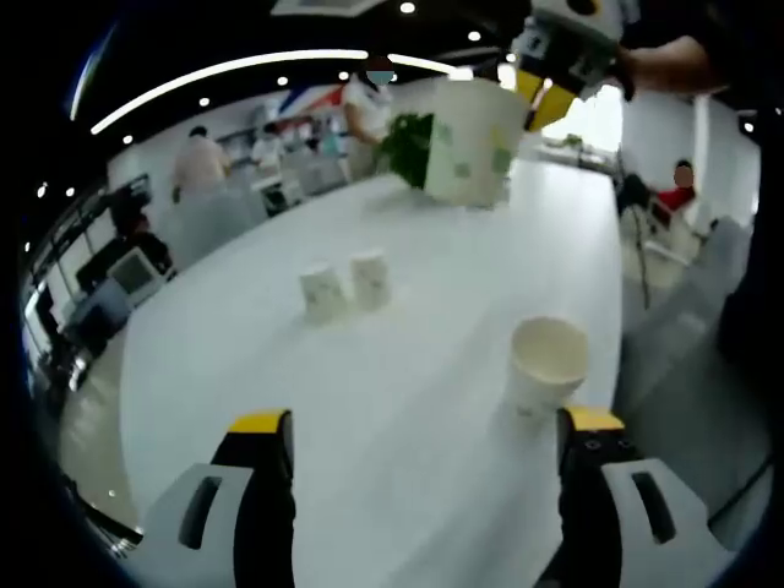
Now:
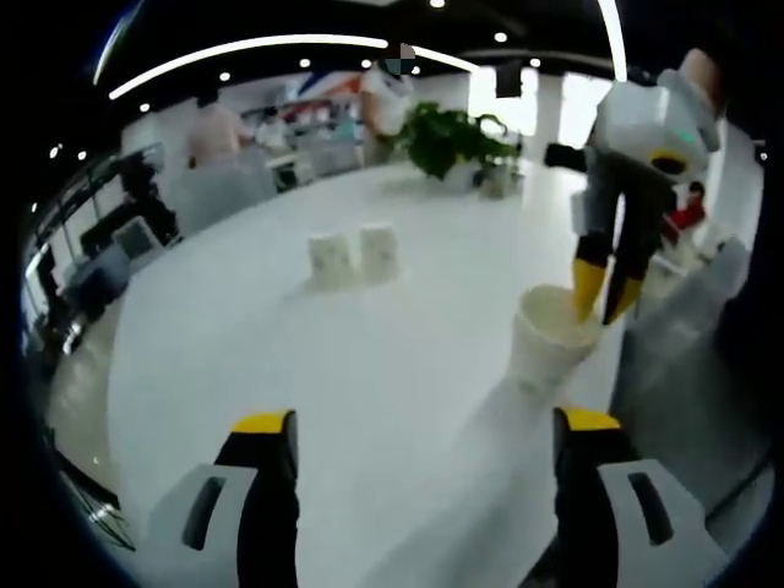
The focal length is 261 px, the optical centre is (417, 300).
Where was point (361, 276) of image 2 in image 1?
[354, 305]
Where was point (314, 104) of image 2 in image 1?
[295, 121]
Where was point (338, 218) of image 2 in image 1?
[328, 242]
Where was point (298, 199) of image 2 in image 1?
[288, 222]
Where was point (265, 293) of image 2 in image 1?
[263, 328]
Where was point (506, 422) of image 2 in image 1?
[506, 442]
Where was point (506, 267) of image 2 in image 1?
[498, 281]
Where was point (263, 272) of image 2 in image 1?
[259, 306]
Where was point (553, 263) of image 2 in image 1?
[545, 272]
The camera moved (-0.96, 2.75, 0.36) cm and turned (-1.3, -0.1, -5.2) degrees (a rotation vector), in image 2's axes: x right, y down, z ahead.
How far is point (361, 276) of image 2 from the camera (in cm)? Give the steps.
In image 1: (354, 305)
Lens distortion: small
Corrected for the turn = (354, 305) rotated by (1.3, 0.1, 5.2) degrees = (355, 293)
Shift in y = 293 − 276 = 17 px
Pixels from centre = 293 − 300 = -7 px
Depth = (focal length × move down − pixels from centre × move ahead) ÷ shift = (261 × 2.75 − (-7) × 0.36) ÷ 17 = (717.75 − (-2.52)) ÷ 17 = 720.27 ÷ 17 = 42.4 cm
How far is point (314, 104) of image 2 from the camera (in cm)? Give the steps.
In image 1: (295, 121)
Lens distortion: too large to triangulate
Depth ≈ 357.2 cm
